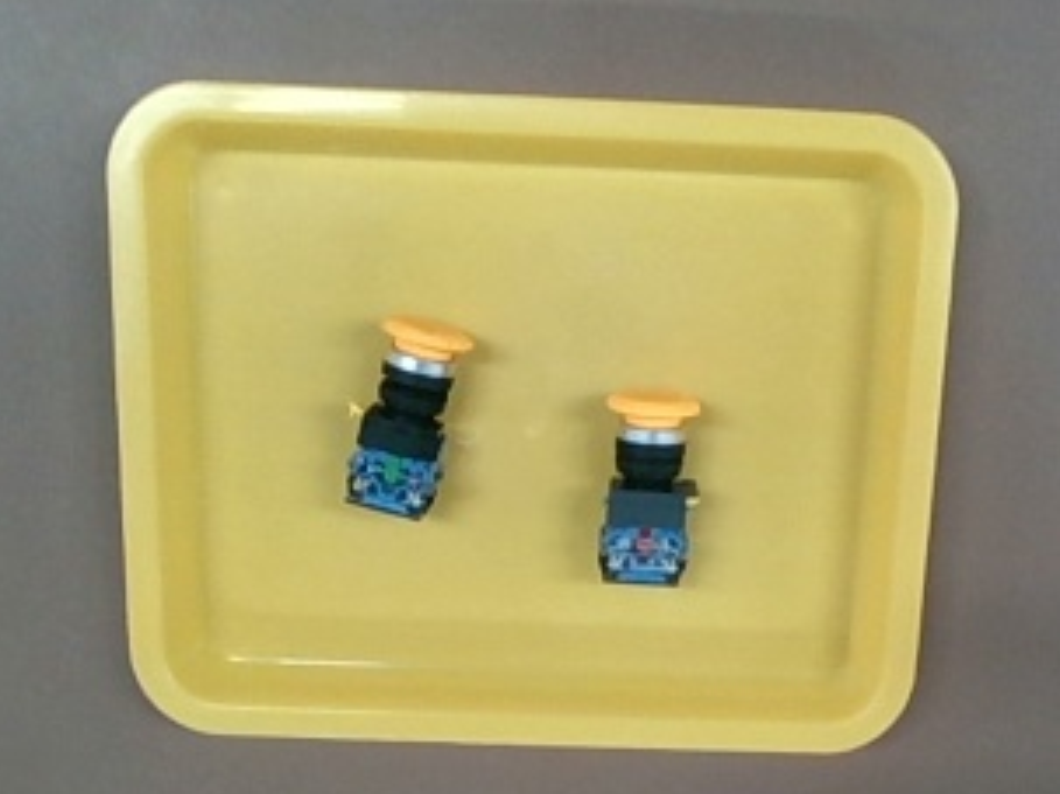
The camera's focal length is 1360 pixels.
The estimated width of the yellow tray is 33.2 cm.
The estimated depth of the yellow tray from the camera is 56.7 cm.
